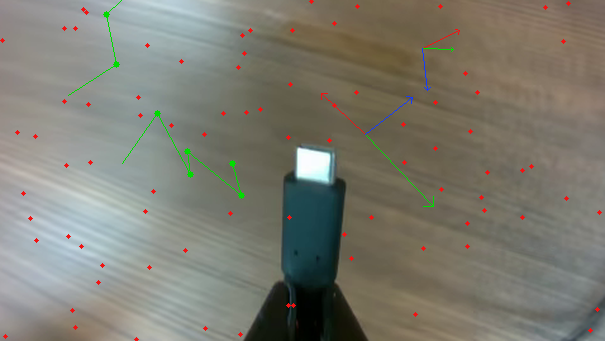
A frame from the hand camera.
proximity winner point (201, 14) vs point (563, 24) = Point (563, 24)
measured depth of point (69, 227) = 30 cm
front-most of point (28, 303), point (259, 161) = Point (259, 161)
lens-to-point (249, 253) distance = 27 cm
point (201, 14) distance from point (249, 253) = 15 cm
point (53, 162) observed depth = 29 cm
